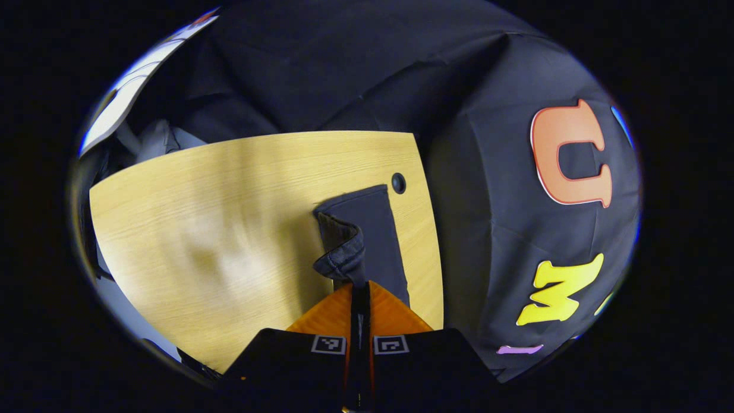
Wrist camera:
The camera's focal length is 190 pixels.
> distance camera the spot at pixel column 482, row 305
503 millimeters
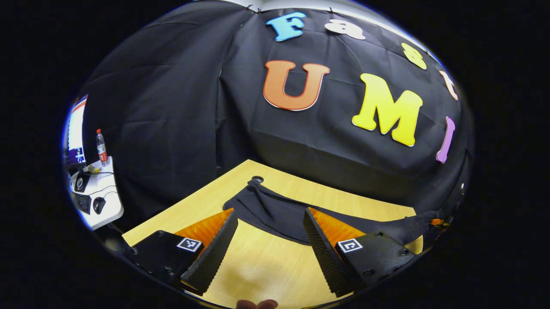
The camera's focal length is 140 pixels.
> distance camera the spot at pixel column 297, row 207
439 millimeters
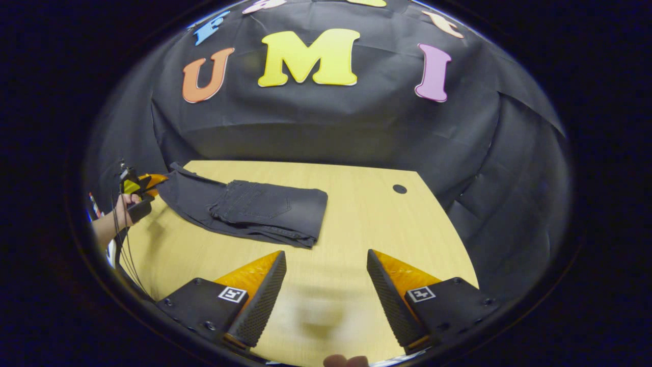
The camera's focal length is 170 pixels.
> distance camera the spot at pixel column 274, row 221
342 millimeters
